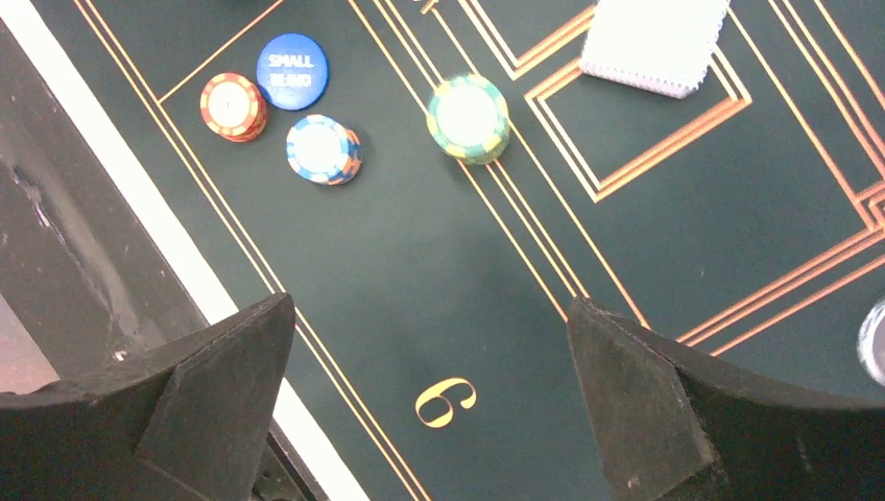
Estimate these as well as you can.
depth of the blue disc
Answer:
29.4 cm.
Gripper pointing at the blue disc with under 5 cm of offset from its axis? (Y/N)
Answer:
N.
What's the fingertip-to-target distance if the target is the chips?
Answer:
11.2 cm.
